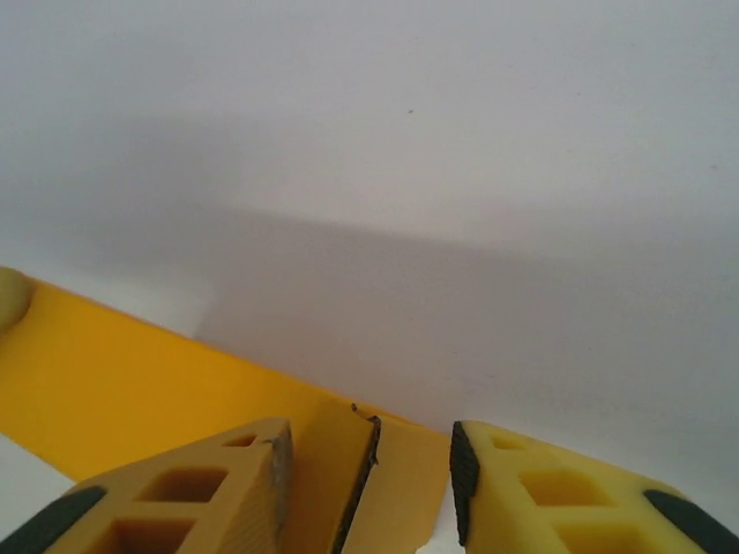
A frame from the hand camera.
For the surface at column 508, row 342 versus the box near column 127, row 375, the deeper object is the surface at column 508, row 342.
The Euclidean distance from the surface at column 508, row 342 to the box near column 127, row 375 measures 14.0 centimetres.
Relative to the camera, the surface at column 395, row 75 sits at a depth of 25.3 centimetres.
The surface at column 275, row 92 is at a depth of 28.4 centimetres.
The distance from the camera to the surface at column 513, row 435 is 8.3 centimetres.
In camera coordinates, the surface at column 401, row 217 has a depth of 22.5 centimetres.
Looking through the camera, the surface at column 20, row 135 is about 38.3 centimetres away.
